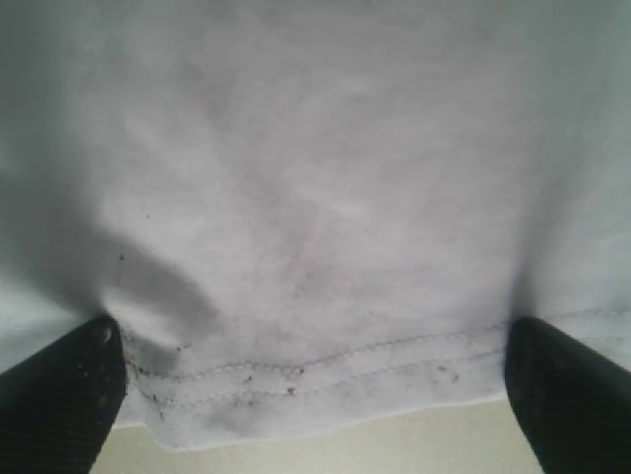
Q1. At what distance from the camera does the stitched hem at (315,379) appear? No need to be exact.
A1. 5 inches

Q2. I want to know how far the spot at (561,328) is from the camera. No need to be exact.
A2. 5 inches

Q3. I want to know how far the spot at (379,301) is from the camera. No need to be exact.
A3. 5 inches

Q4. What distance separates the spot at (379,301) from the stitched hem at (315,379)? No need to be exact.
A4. 1 inch

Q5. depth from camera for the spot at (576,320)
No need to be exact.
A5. 5 inches

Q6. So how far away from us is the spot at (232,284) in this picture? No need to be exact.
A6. 5 inches

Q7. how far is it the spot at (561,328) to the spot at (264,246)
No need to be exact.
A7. 3 inches

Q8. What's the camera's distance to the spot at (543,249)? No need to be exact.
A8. 5 inches

